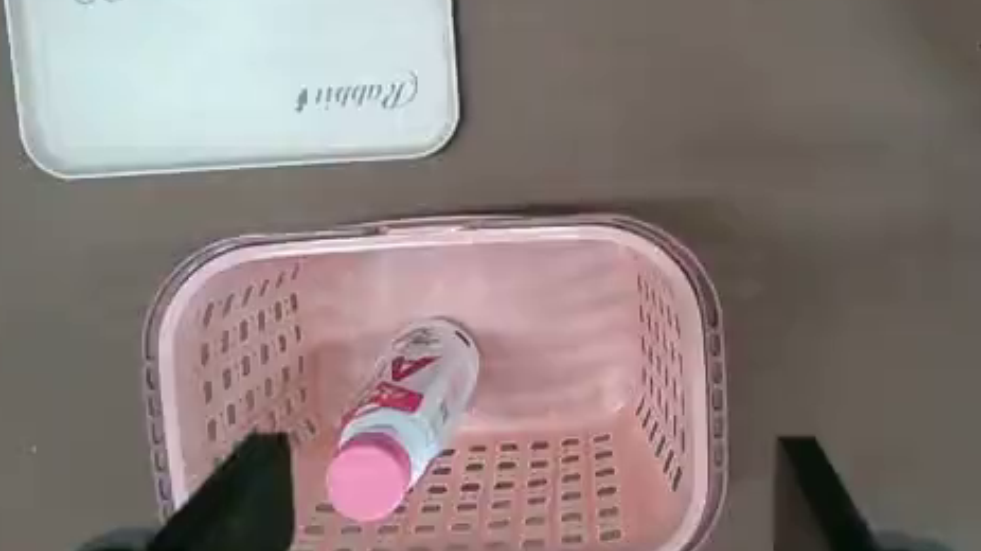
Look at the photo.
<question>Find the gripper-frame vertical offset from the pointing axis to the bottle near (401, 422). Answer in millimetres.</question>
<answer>Down: 107 millimetres.</answer>
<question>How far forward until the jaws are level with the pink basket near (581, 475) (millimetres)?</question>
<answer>About 356 millimetres.</answer>
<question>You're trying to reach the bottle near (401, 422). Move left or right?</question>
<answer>Left.</answer>
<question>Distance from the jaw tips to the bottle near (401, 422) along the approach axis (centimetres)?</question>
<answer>About 25.4 centimetres.</answer>
